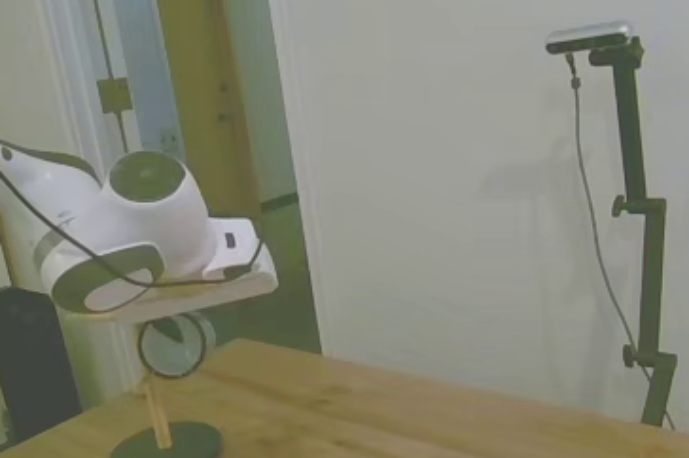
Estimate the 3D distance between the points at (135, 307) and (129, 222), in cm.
20.2
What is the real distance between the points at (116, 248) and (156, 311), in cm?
19.9
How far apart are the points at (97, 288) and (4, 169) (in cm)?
14.2
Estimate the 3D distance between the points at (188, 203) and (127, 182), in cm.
5.9
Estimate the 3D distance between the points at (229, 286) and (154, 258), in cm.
17.0
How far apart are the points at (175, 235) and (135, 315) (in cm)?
19.8
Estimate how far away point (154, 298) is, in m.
0.870
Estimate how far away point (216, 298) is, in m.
0.899
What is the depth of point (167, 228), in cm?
71.8
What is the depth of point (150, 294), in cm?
85.6
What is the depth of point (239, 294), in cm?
90.5
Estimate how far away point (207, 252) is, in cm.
79.7
